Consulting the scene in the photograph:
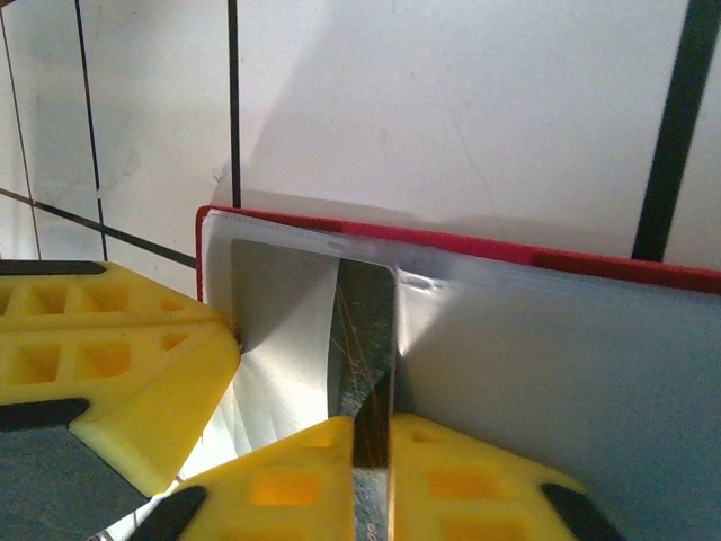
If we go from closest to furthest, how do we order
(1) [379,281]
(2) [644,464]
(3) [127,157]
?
(2) [644,464] → (1) [379,281] → (3) [127,157]

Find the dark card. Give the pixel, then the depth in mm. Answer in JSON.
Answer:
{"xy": [366, 327], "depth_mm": 90}

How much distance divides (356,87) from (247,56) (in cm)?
3.8

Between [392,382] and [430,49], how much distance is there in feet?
0.21

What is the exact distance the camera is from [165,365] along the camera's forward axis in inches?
3.77

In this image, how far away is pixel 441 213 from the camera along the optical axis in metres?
0.08

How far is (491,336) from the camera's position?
0.07 m

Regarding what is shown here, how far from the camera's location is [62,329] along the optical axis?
0.10 m

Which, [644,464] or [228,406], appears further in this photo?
[228,406]

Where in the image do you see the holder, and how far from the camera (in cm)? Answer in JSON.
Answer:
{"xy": [473, 244], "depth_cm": 8.0}

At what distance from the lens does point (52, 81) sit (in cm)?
19.9

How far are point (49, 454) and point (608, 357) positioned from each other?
0.320 feet

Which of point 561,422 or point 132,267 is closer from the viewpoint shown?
point 561,422

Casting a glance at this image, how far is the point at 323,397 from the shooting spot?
10.2 centimetres

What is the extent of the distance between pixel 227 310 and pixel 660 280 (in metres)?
0.10

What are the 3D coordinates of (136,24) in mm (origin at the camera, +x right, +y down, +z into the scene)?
(-72, -81, 143)

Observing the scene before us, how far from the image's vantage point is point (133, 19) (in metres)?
0.14

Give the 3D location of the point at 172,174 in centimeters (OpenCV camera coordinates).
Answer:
(-6.1, -3.3, 14.5)

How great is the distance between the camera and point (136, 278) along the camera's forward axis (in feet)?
0.38
